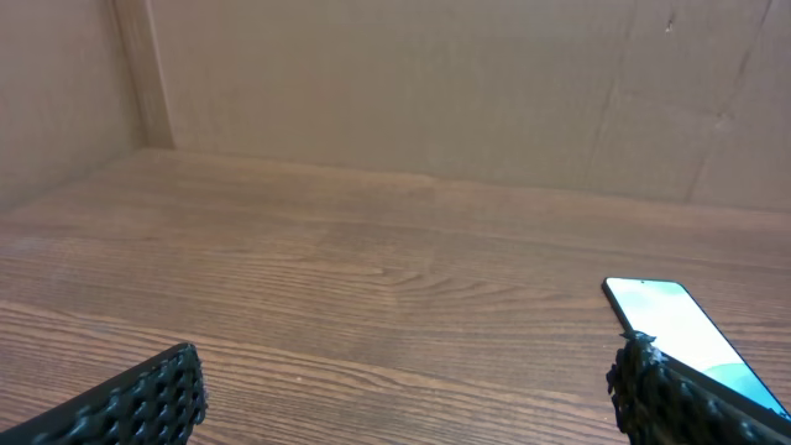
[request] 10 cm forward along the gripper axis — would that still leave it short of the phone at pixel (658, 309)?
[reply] yep
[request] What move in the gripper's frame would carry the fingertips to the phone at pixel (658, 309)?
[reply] You'd move 23.1 cm to the right, 15.1 cm down and 21.2 cm forward.
